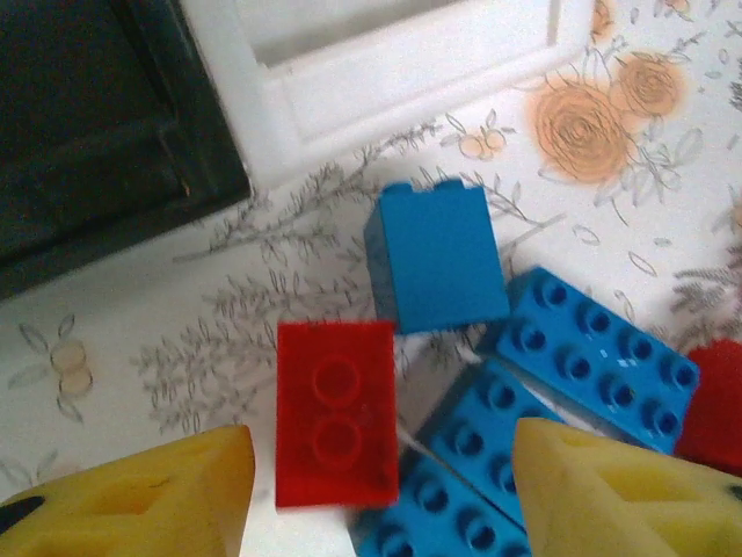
From the image, the width of the red lego is estimated at 32mm.
Seen from the camera, the red lego lies at a depth of 121mm.
Between the bins and the table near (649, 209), the one that comes first in depth is the bins.
The actual length of the red lego is close to 48mm.
